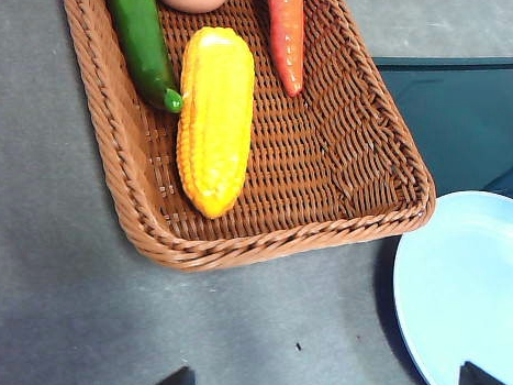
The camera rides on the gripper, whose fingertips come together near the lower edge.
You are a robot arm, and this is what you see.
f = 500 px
gripper line to the carrot, vertical (wrist cam) = Up 9.4 centimetres.
axial distance tip to the carrot = 31.2 centimetres.
gripper lateral delta to the carrot = Left 3.4 centimetres.
sensor-to-basket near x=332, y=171 distance = 37.8 centimetres.
